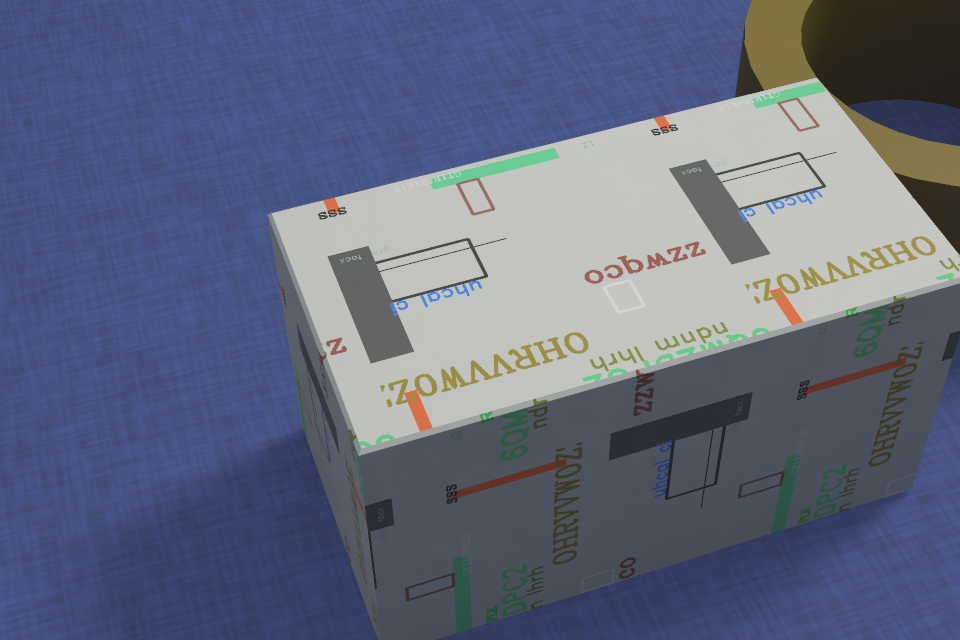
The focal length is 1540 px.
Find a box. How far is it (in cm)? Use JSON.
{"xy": [612, 353], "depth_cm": 28.3}
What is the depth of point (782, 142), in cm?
32.2
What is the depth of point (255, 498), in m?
0.349
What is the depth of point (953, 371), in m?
0.370
